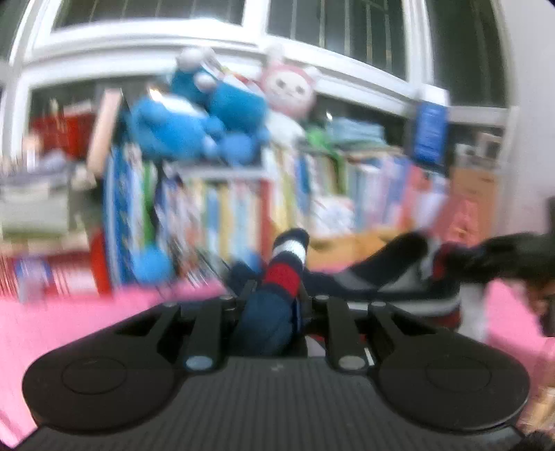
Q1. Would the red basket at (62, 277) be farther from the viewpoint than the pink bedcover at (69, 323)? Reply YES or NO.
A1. YES.

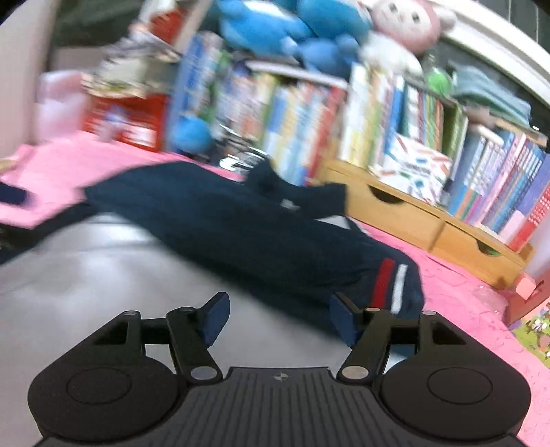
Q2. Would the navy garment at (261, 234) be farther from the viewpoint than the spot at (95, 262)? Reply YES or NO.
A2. YES.

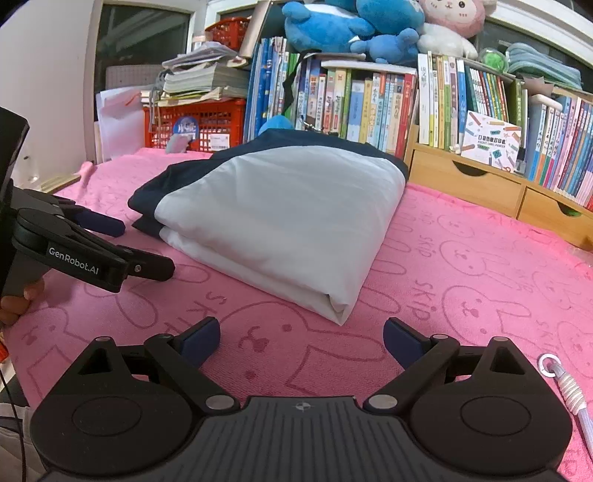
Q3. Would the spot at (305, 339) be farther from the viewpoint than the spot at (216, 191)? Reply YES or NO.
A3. NO.

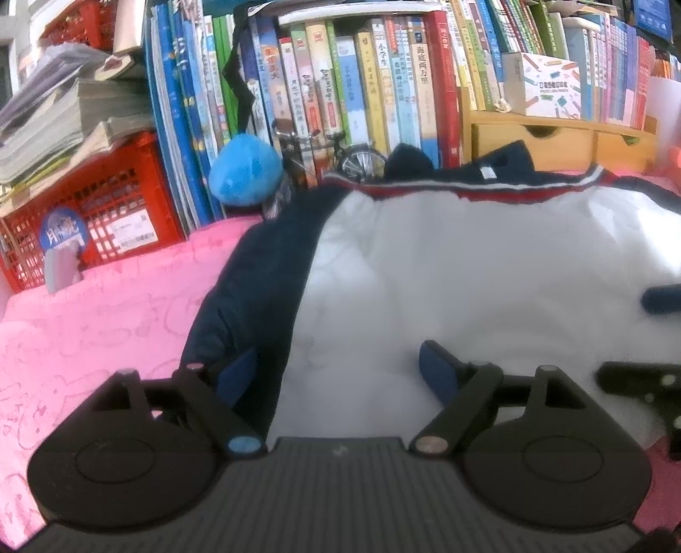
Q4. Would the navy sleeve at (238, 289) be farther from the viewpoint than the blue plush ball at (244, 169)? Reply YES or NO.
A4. NO.

